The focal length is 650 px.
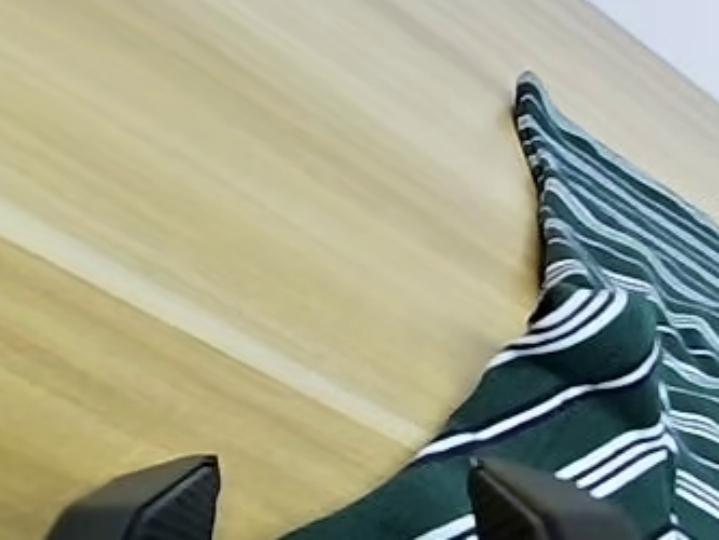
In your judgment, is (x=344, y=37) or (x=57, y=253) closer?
(x=57, y=253)

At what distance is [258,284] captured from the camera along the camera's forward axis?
14.5cm

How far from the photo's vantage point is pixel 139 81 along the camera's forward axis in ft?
0.587

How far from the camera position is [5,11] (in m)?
0.167

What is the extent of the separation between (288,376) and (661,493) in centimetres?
9.5

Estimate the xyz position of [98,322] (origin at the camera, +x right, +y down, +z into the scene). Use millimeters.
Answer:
(-46, 9, 113)

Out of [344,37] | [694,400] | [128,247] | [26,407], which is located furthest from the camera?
[344,37]

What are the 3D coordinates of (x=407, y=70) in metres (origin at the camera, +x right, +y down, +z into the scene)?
(0.019, -0.082, 0.303)

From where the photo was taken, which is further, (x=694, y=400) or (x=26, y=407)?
(x=694, y=400)

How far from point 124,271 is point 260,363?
0.103 ft

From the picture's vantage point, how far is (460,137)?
0.282 m

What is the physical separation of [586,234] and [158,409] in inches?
8.00

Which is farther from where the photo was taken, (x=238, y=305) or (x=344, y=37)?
(x=344, y=37)

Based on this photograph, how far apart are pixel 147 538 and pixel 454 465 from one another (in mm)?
77

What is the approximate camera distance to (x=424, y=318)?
17.2 centimetres

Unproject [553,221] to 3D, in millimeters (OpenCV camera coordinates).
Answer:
(72, -17, 256)

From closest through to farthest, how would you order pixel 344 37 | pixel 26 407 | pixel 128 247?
pixel 26 407 < pixel 128 247 < pixel 344 37

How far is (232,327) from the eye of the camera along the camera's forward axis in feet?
0.429

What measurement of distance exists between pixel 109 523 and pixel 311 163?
147 mm

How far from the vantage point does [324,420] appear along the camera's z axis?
0.126 meters

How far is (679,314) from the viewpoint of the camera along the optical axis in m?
0.255

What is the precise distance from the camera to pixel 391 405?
140mm

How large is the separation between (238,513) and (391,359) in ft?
0.200
